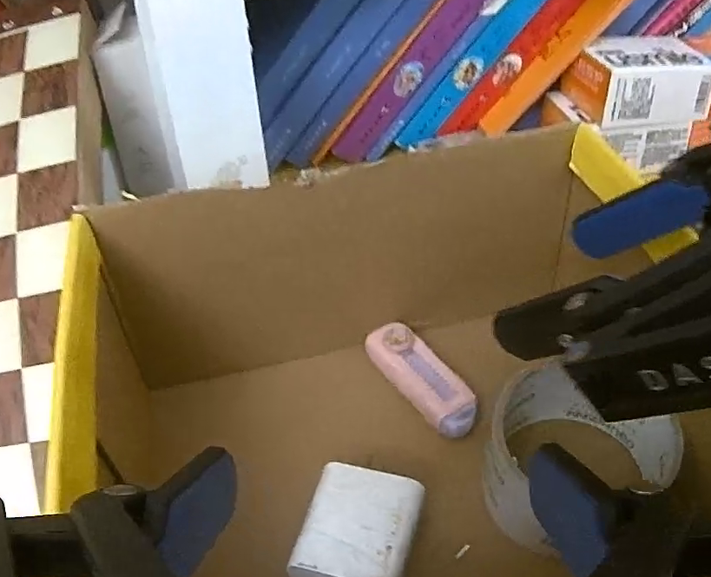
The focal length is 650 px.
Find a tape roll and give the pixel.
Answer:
[592,455]

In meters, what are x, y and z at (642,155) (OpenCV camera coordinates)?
(0.186, -0.087, 0.386)

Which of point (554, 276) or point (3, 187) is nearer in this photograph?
point (3, 187)

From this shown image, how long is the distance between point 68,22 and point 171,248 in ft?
0.481

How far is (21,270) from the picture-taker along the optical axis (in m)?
0.256

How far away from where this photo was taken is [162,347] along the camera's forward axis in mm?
313

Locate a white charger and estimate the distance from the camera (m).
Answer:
(358, 527), 0.242 m

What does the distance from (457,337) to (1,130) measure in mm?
264

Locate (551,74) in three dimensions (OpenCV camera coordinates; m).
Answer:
(0.121, -0.134, 0.375)

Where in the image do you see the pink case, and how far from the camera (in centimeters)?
(423,380), 31.3 centimeters

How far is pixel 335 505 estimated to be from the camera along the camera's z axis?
250 mm

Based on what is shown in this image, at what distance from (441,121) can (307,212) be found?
161mm

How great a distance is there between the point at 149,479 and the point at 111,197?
0.527ft

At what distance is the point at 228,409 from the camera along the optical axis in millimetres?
324

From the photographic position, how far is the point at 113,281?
0.920 ft

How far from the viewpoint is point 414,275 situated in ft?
1.068

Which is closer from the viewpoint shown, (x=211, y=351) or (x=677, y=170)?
(x=677, y=170)

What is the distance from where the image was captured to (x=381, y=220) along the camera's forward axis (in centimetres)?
29.7

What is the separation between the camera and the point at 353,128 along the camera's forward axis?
0.394m

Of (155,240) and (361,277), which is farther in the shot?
(361,277)
